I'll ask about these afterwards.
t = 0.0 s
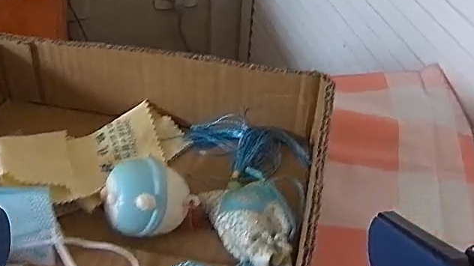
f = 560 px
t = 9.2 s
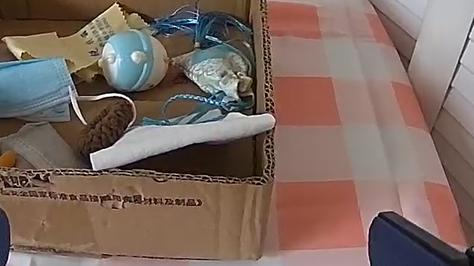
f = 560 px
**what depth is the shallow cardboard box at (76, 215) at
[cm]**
29.9 centimetres.

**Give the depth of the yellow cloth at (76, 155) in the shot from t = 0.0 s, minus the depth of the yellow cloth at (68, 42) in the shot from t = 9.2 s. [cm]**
-9.8 centimetres.

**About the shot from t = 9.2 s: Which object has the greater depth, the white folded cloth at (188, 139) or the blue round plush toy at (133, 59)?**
The blue round plush toy.

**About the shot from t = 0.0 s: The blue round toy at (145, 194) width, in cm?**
4.8 centimetres.

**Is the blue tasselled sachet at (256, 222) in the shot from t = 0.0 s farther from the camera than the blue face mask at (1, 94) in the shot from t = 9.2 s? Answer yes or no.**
No.

